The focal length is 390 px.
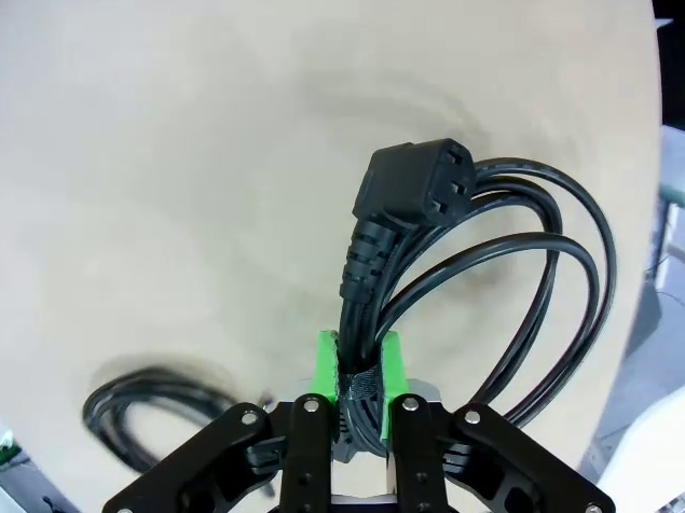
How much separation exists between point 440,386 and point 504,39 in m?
0.23

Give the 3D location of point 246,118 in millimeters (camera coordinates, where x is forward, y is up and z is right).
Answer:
(177, 67, -46)

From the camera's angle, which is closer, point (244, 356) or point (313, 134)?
point (313, 134)

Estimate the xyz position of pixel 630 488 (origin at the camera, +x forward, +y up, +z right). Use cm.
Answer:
(45.2, -40.2, 50.4)

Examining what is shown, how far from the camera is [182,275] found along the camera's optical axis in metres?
0.21

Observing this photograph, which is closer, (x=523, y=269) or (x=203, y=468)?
(x=203, y=468)

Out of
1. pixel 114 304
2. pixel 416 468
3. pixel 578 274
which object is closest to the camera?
pixel 416 468

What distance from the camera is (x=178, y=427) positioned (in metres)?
0.26

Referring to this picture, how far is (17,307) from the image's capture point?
0.20m

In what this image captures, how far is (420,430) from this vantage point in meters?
0.09

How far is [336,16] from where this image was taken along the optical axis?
6.31 inches

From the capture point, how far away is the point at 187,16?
0.499 ft

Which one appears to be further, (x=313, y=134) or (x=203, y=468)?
(x=313, y=134)

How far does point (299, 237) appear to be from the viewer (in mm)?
206

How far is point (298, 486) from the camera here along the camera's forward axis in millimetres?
75

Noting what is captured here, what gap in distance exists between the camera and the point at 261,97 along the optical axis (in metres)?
0.17

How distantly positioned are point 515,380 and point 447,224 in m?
0.21

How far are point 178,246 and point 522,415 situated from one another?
20.3 centimetres

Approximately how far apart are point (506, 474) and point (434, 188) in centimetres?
8.0

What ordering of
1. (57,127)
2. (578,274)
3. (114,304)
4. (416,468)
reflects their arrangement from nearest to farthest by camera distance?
(416,468) < (57,127) < (114,304) < (578,274)

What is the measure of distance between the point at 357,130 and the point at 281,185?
0.05 metres

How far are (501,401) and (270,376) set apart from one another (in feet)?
0.59

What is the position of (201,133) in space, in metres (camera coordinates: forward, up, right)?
(0.178, 0.061, -0.070)
